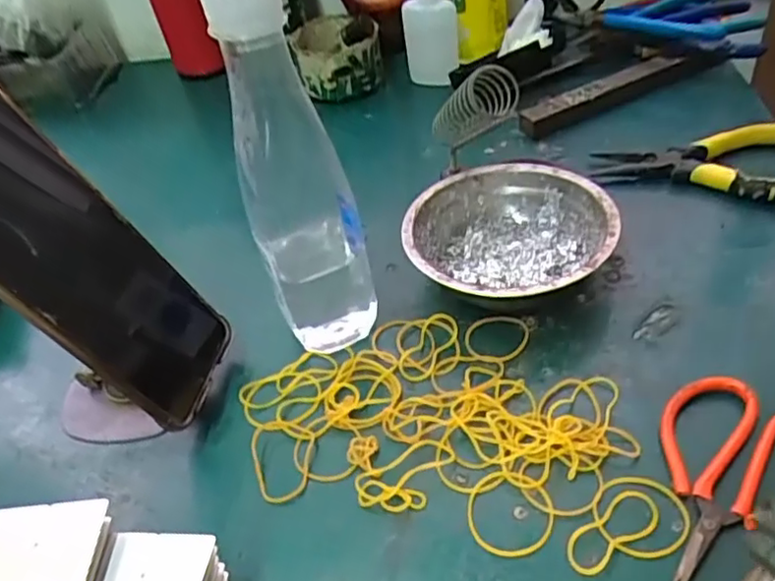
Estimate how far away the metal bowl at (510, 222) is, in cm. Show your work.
Endpoints: (400, 231), (621, 231)
True size ≈ 13.7 cm
Size in pixels = 621 - 400 = 221 px
Focal length ≈ 630 px
Depth = focal length × true size / size in pixels = 630 × 13.7 / 221 = 39.1 cm
